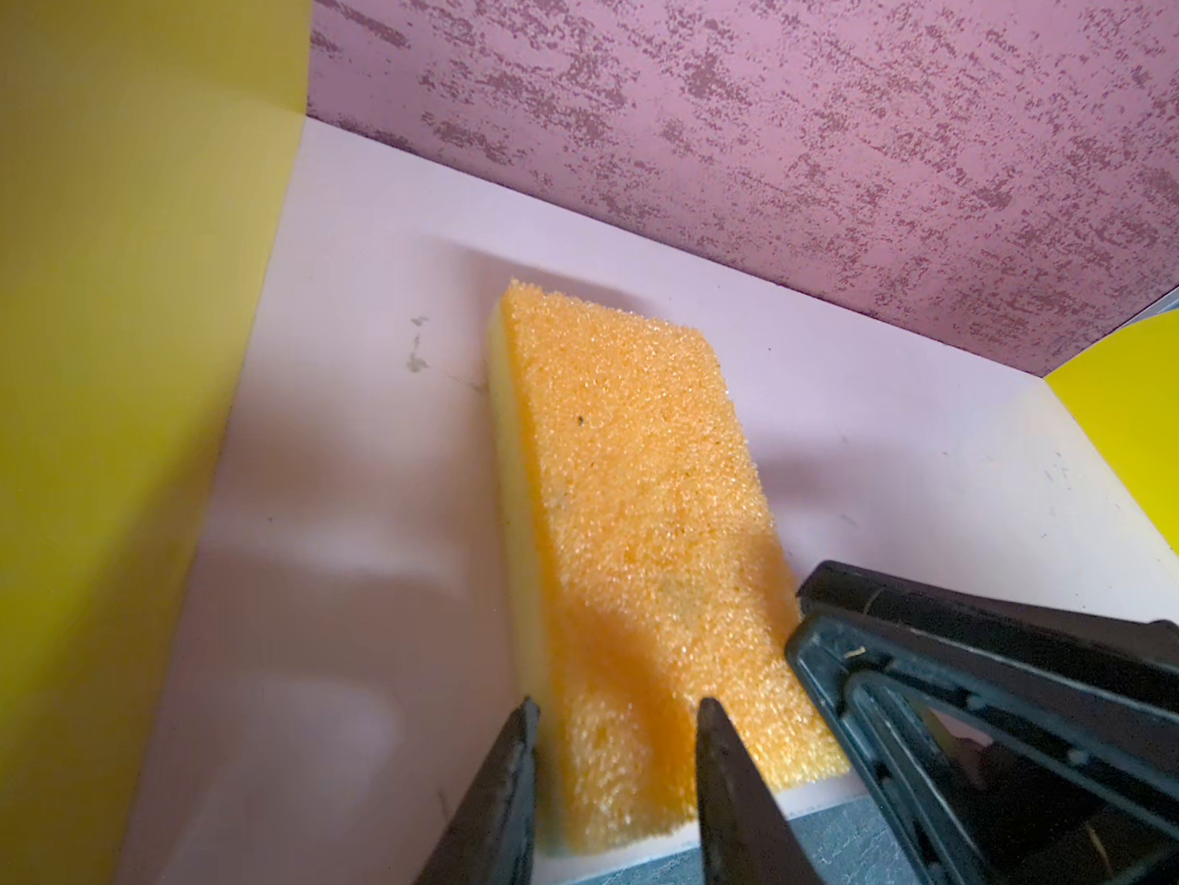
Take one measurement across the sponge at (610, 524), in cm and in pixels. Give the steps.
Actual size ≈ 11.5 cm
Edges: (541, 290), (694, 803)
Apparent size = √((694 − 541)² + (803 − 290)²) = 535 px
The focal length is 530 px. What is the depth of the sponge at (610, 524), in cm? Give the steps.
Distance from the camera = focal length × actual size / apparent size = 530 × 11.5 / 535 = 11.4 cm
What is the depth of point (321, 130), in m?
0.175
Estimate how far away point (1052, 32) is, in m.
0.345
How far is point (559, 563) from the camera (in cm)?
10.4
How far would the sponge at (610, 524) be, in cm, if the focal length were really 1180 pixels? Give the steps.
Distance from the camera = focal length × actual size / apparent size = 1180 × 11.5 / 535 = 25.4 cm
